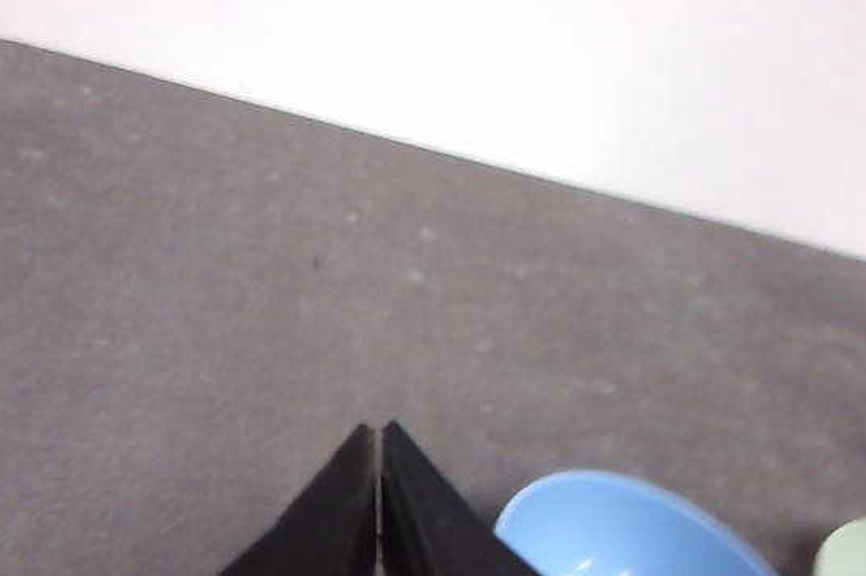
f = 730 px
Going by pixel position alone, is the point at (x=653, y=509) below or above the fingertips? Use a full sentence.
The point at (x=653, y=509) appears below the fingertips in the shot.
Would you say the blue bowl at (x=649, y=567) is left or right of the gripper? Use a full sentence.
The blue bowl at (x=649, y=567) lies to the gripper's right.
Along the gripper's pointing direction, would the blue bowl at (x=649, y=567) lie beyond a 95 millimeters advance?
Yep.
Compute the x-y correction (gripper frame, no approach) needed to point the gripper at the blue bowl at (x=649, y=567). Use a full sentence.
To center the blue bowl at (x=649, y=567) on the tool axis, the gripper moves 121 millimeters to the right and 172 millimeters down.
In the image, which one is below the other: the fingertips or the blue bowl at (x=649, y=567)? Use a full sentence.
The blue bowl at (x=649, y=567) appears below the fingertips in the image.
